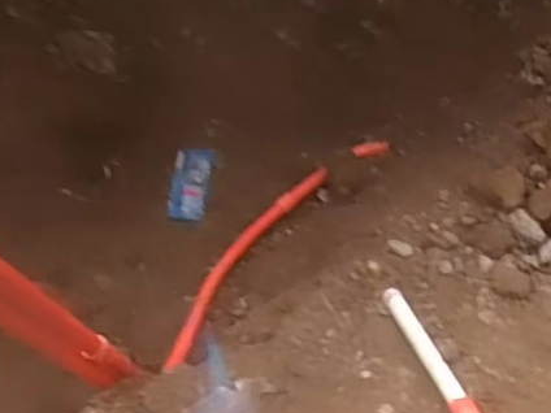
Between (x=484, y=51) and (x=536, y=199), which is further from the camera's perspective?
(x=484, y=51)

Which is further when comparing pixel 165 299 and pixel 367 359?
pixel 165 299

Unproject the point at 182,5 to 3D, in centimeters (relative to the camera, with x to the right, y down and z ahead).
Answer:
(-14.1, -30.9, 116.0)

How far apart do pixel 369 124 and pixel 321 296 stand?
36.3 cm

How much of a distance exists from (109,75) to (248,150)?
23.4 centimetres

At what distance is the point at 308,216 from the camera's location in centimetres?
114.1

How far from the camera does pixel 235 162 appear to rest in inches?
46.62

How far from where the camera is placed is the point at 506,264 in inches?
33.93

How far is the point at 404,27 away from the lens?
1.11 metres

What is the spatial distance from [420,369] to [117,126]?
2.064ft

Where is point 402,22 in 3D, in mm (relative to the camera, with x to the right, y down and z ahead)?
(191, -278, 1104)

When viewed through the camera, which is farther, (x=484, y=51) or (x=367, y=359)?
(x=484, y=51)

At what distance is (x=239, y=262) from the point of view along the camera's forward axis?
112.1 cm

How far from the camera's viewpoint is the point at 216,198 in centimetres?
118.3

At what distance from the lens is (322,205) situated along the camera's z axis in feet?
3.75

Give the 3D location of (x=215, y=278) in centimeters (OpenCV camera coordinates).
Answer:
(-8.4, 10.2, 110.9)

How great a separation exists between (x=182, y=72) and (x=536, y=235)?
0.60 meters

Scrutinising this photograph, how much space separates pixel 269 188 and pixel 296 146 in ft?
0.26

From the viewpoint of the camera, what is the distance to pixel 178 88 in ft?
3.89

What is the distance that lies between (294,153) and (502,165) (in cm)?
36.0

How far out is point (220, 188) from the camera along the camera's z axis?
118.4 cm
